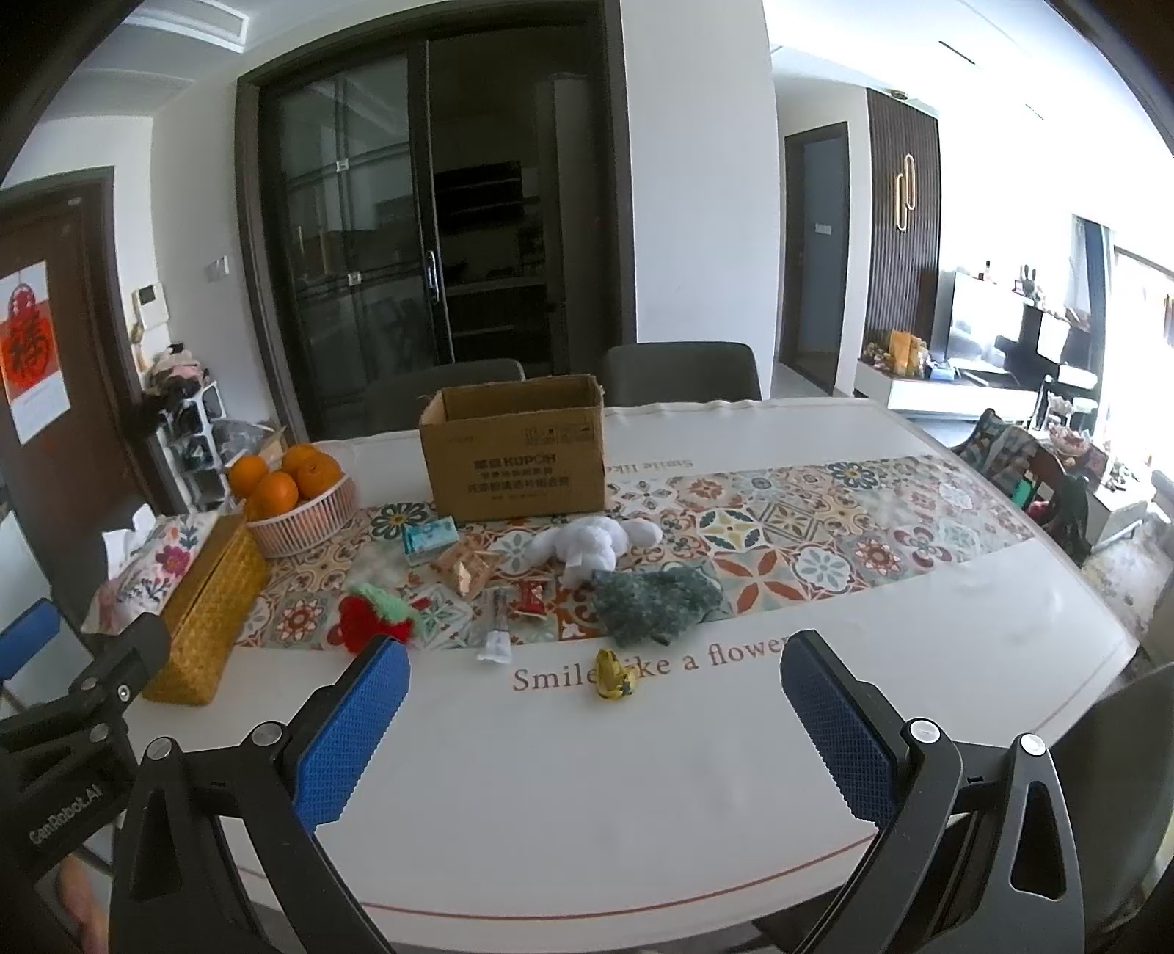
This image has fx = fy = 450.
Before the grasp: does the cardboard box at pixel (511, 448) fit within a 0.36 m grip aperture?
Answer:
Yes.
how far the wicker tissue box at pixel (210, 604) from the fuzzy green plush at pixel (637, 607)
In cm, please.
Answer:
50.2 cm.
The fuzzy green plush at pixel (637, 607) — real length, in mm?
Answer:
128 mm.
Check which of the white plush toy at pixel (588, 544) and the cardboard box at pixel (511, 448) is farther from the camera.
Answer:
The cardboard box.
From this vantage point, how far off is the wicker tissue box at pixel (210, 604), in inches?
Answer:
15.1 in.
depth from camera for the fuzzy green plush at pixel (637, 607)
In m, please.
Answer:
0.431 m.
